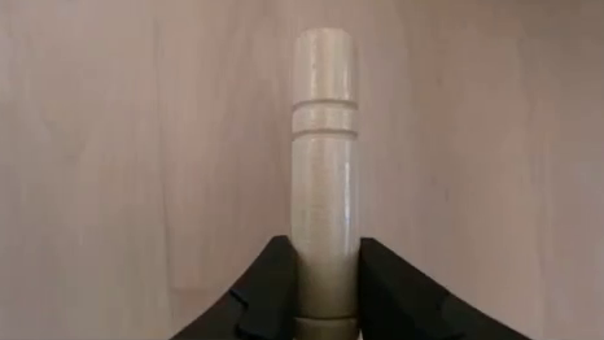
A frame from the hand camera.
Does pixel (456, 112) lie beyond 11 cm of the camera?
a. No
b. Yes
Answer:
b.
Estimate depth: pixel (453, 91).
a. 16.3 cm
b. 8.4 cm
Answer:
a.
10 cm — is pixel (477, 48) closer than that to the camera?
a. Yes
b. No
Answer:
b.
Based on this photo, what's the distance between pixel (228, 110) and pixel (477, 48)?
a. 5.0 cm
b. 9.9 cm
Answer:
b.
